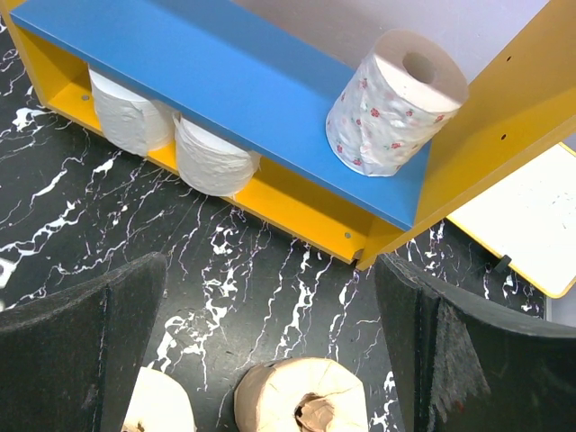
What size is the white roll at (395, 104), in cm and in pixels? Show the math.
Real size ≈ 15.2 cm
Edges: (348, 167), (439, 47)
Size in the image = √((439 - 348)² + (167 - 47)²) = 151 px
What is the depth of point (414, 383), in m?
0.10
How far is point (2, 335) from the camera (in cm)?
6.3
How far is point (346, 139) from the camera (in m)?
0.39
